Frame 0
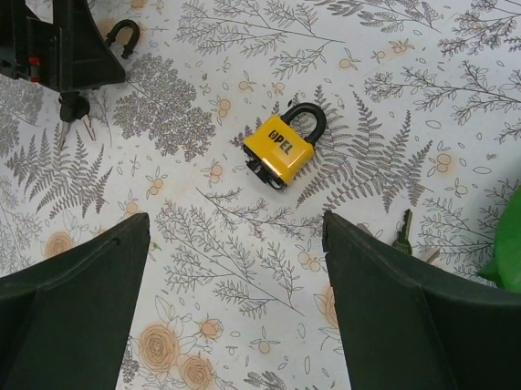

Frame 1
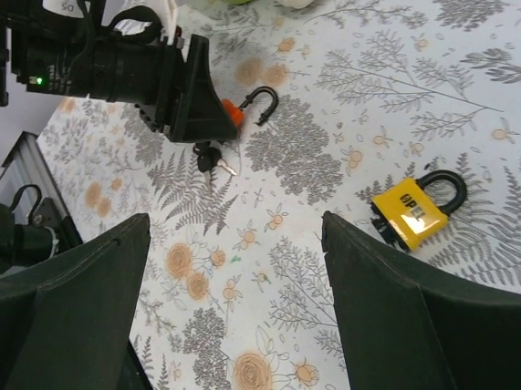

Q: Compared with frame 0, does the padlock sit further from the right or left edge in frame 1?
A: Left
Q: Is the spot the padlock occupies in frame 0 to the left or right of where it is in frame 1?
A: Left
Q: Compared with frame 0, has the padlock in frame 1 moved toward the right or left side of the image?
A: Right
